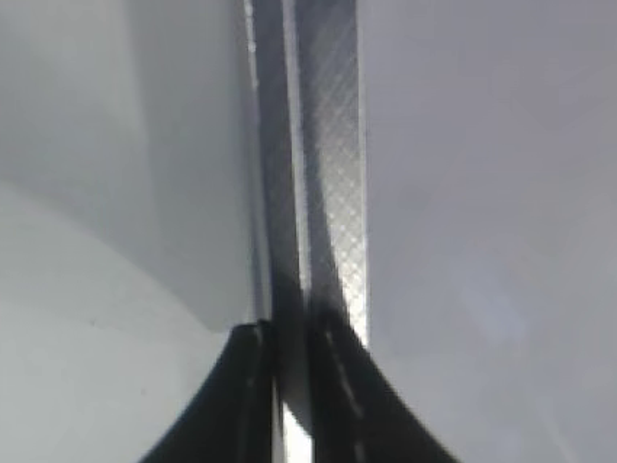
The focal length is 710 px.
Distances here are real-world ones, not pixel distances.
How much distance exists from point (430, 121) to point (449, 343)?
37 mm

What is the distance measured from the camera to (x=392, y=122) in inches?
3.70

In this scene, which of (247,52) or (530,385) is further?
(530,385)

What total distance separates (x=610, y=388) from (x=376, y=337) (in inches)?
1.64

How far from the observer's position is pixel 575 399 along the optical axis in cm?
12.3

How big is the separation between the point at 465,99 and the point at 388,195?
0.054ft

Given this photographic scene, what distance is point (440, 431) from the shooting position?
125 mm

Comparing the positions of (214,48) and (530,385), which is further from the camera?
(530,385)

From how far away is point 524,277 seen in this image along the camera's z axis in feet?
0.36

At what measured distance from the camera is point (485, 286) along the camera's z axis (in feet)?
0.36

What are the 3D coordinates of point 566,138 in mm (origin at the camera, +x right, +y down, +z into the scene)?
(35, -13, 99)

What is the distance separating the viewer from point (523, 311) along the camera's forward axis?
0.11 metres

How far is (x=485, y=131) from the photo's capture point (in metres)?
0.10

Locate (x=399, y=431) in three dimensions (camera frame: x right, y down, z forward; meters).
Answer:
(0.011, 0.023, 0.086)

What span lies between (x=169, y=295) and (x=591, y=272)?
0.07 meters

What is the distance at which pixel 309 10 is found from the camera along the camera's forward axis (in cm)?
8.7

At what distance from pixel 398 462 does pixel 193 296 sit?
1.81 inches

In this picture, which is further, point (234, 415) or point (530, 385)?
point (530, 385)

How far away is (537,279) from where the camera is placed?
0.359 feet

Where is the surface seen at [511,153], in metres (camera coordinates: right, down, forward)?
(0.028, -0.011, 0.099)

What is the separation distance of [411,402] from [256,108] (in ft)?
0.19
